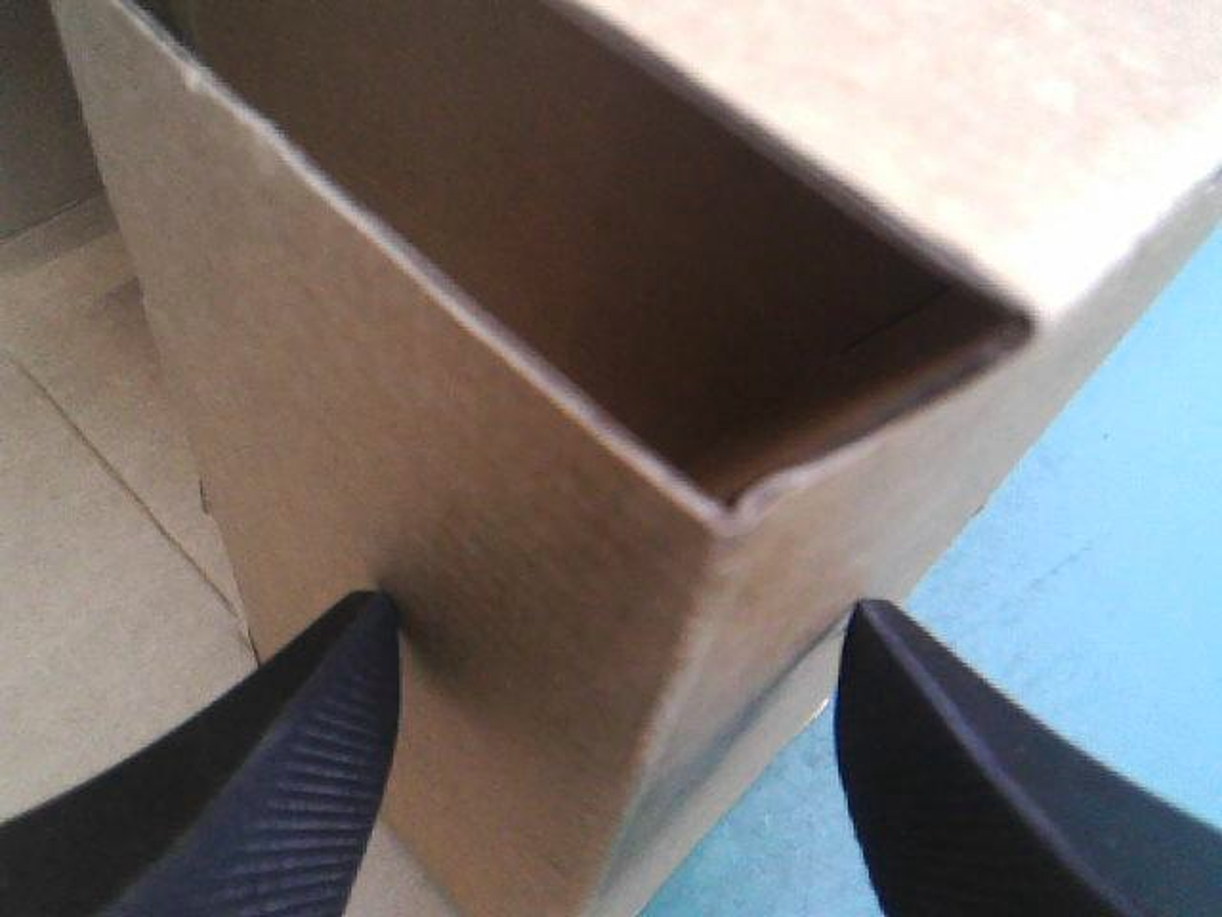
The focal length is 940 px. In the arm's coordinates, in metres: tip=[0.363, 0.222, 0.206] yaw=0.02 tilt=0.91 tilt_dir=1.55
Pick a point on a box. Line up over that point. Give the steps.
Box: pixel (579, 440)
Going straight down, the gripper lands at: (581, 812)
Error right in the picture ≈ -0.008 m
Error up in the picture ≈ -0.002 m
Picture right, in the arm's axes = (cos(yaw), sin(yaw)) = (cos(0.02), sin(0.02)) = (1.000, 0.020)
Picture up, in the arm's axes = (-sin(yaw), cos(yaw)) = (-0.020, 1.000)
Move = error right * picture right + error up * picture up = -0.008 * (1.000, 0.020) + (-0.002) * (-0.020, 1.000) = (-0.008, -0.002) m
Target = tip + move = (0.363, 0.222) + (-0.008, -0.002) = (0.355, 0.220) m
Distance to move = sqrt((-0.008)^2 + (-0.002)^2) = 0.008 m
Lined up to begin with (within 0.02 m)? 0.008 < 0.02, so yes
